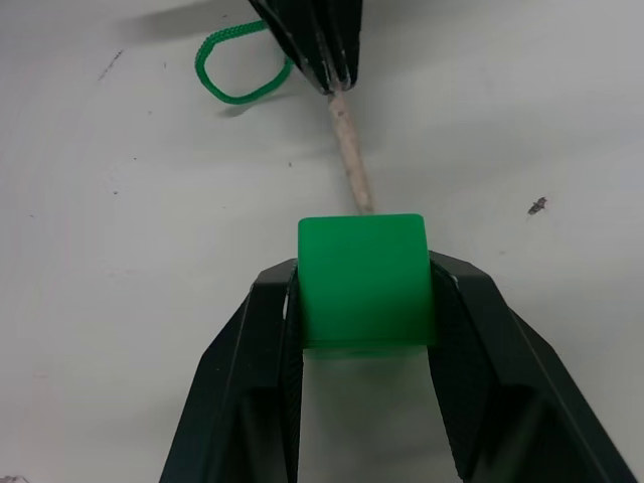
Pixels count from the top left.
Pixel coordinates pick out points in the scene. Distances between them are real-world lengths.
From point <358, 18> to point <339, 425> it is 94 mm.
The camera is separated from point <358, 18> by 91 mm.
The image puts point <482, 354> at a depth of 61 mm.
